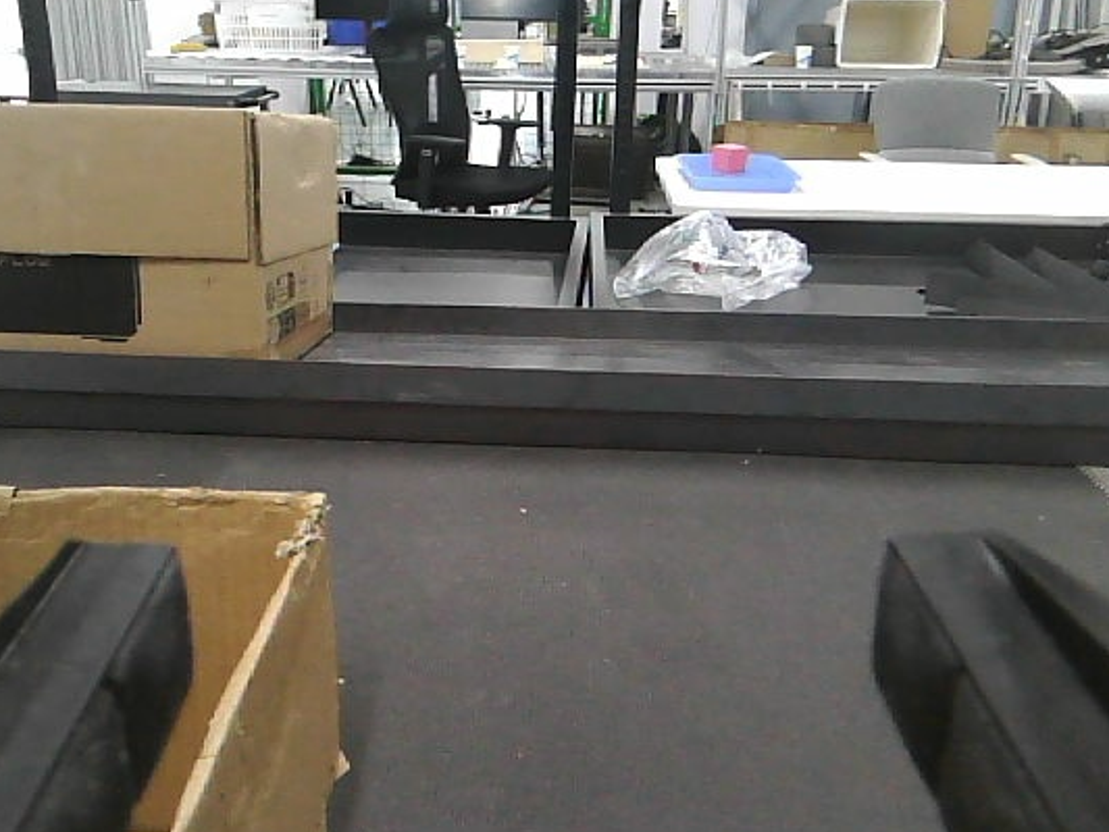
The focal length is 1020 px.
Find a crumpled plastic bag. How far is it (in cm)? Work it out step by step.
Location: (712, 258)
Edges: (633, 254), (810, 268)
Size in pixels = √((810 − 633)² + (268 − 254)²) = 178 px
Real size ≈ 26.8 cm
Depth = focal length × real size ÷ size in pixels = 1020 × 26.8 ÷ 178 = 153.6 cm
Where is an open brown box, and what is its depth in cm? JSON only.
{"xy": [261, 695], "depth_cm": 35.0}
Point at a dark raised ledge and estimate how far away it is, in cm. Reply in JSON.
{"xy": [687, 383], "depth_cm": 89.3}
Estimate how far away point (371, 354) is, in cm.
109.9
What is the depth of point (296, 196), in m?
1.004
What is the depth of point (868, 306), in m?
1.492
